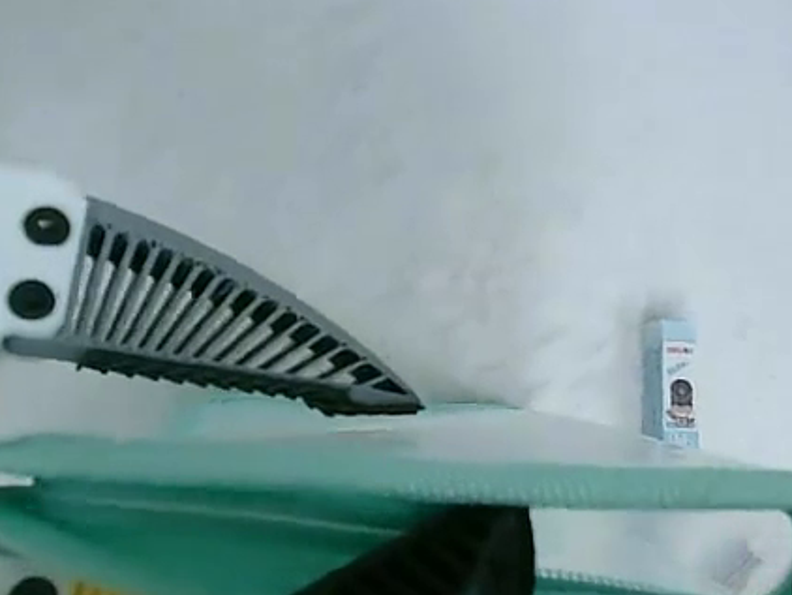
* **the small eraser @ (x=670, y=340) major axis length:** 43 millimeters
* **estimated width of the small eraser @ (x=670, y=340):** 19 millimeters
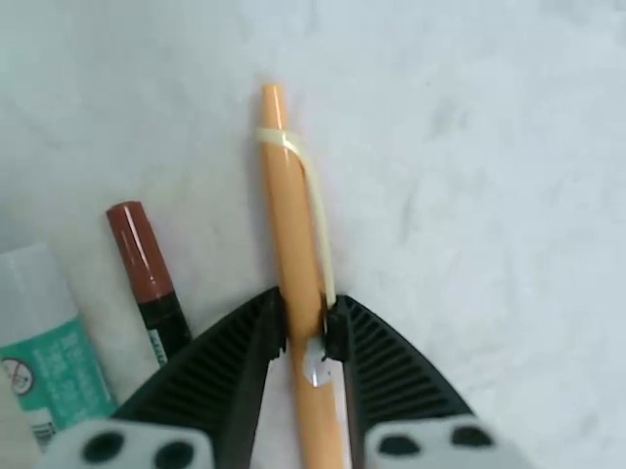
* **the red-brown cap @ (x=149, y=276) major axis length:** 26 millimeters
